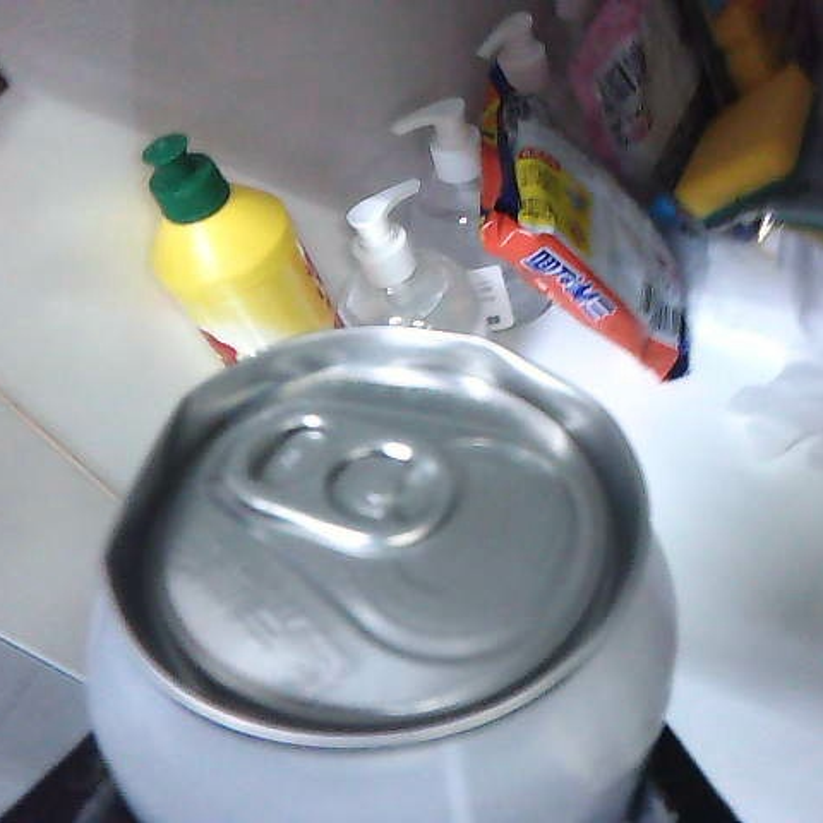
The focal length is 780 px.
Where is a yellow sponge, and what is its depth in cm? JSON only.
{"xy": [748, 150], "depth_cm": 49.8}
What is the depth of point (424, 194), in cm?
46.4
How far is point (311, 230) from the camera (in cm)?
42.1
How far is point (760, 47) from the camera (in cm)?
55.1
